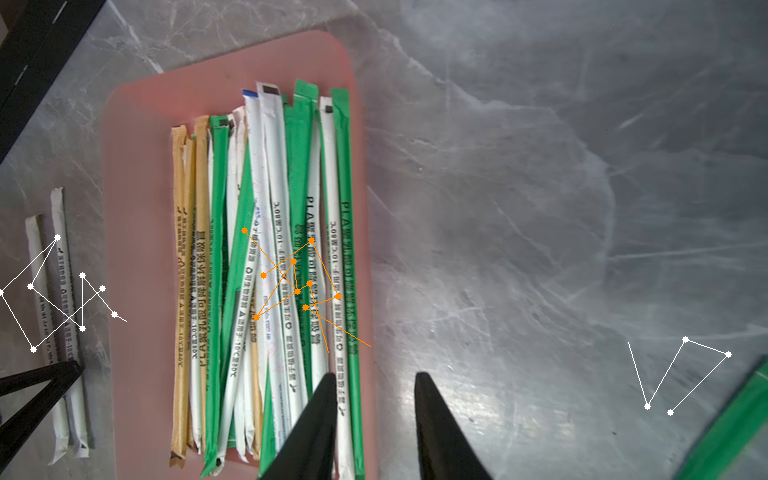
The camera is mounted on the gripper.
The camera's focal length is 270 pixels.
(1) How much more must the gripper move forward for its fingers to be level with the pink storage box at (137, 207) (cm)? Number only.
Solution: 12.7
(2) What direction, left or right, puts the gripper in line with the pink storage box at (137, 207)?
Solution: left
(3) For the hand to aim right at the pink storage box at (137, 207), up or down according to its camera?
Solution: up
